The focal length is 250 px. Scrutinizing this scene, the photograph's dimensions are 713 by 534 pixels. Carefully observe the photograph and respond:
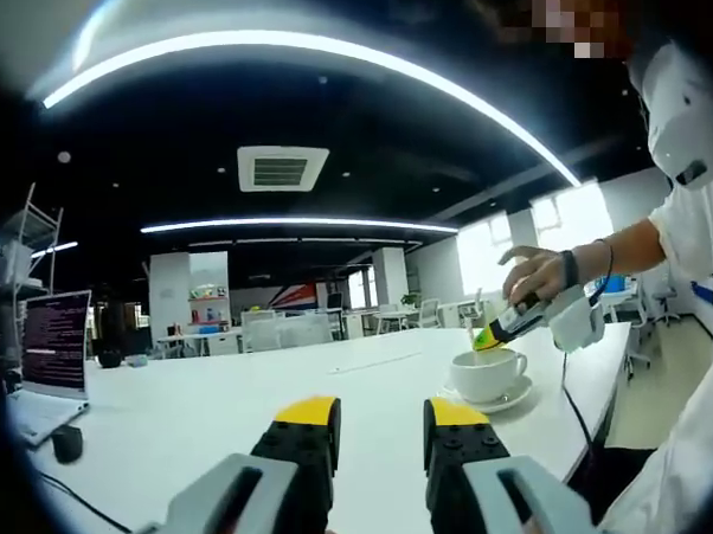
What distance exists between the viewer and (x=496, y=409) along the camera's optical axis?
0.829 feet

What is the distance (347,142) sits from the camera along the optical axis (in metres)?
2.62

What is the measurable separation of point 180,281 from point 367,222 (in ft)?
13.95

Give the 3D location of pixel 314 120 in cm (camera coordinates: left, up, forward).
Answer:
(44.0, 147.8, 218.5)

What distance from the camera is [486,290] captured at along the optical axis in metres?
5.28

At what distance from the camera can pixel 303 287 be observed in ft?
18.98

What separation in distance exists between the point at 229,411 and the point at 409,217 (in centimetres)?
513.4

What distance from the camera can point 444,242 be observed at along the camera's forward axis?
246.55 inches

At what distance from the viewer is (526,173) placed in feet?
10.77

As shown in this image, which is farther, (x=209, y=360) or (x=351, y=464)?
(x=209, y=360)

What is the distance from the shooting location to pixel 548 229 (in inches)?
153.84

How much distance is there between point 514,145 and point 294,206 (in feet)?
11.43

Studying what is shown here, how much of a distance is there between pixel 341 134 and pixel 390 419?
8.987 ft

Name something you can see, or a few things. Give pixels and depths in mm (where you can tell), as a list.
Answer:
- white coffee cup (489, 372): 275 mm
- open laptop (53, 348)
- black cable (575, 407)
- long white table (213, 396): 446 mm

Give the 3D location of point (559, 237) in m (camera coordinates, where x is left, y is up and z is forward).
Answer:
(-3.948, 0.673, 3.703)

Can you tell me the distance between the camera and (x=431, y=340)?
0.93 metres

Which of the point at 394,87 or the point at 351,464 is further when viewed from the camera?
the point at 394,87

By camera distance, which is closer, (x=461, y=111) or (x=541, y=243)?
(x=461, y=111)
